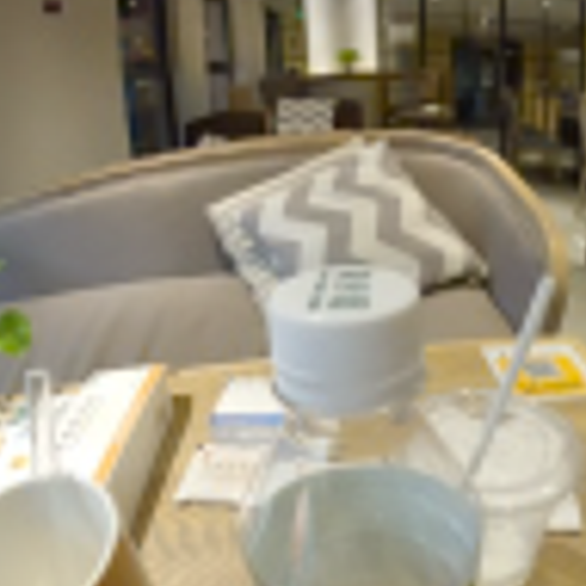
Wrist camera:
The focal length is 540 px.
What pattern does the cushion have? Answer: It has a grey and white zigzag chevron pattern.
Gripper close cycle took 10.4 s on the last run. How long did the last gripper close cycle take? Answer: The last gripper close cycle took 10.4 s.
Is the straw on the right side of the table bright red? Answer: No, the straw on the right is white or pale grey.
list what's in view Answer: Sofa, cushion, table, cups, straws, bottle-like container with white lid, book or box, papers, bit of greenery
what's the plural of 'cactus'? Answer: Cacti or cactuses
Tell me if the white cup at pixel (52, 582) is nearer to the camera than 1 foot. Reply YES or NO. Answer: YES
